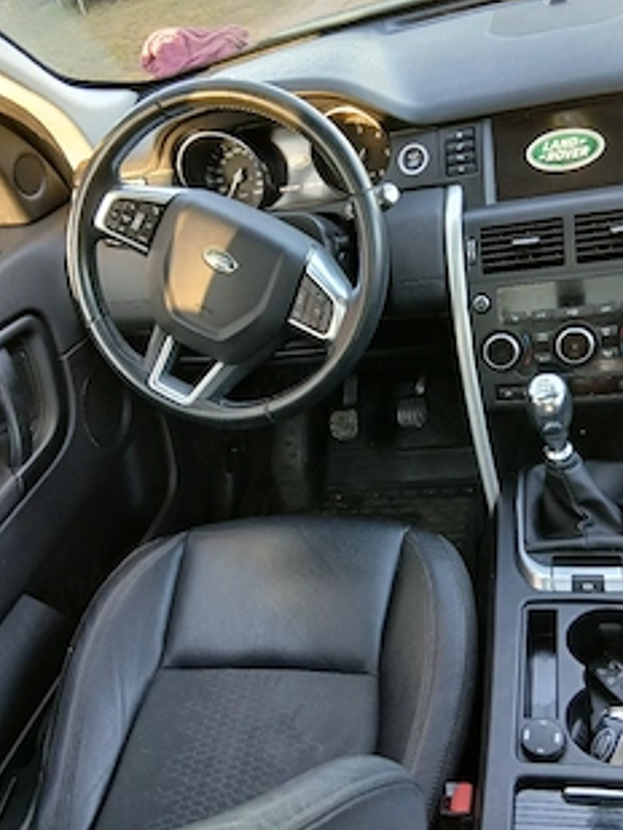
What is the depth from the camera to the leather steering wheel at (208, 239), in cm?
92.0
